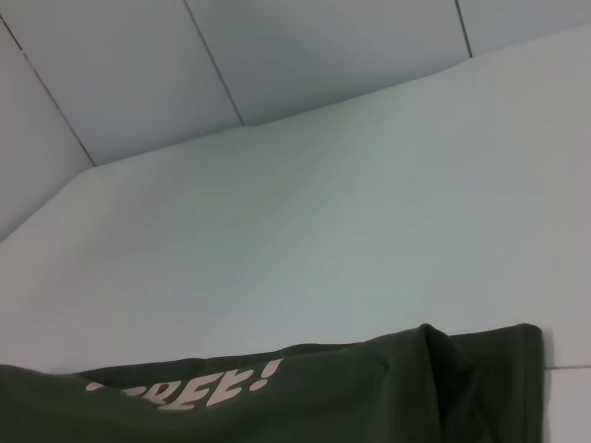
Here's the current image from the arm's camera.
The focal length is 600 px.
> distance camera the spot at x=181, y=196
881 millimetres
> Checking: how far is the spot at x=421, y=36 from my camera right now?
868 millimetres
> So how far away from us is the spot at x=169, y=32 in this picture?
996 millimetres
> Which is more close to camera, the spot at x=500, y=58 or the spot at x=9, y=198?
The spot at x=500, y=58
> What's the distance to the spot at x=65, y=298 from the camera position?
742 millimetres
